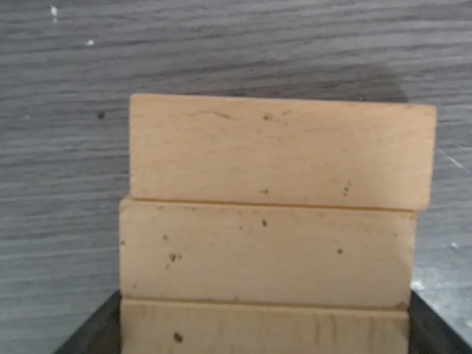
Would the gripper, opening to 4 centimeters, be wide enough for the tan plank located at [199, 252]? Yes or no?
yes
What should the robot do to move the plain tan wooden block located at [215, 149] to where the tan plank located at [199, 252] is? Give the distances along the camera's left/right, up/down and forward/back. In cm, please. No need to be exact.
left by 0; down by 2; forward by 0
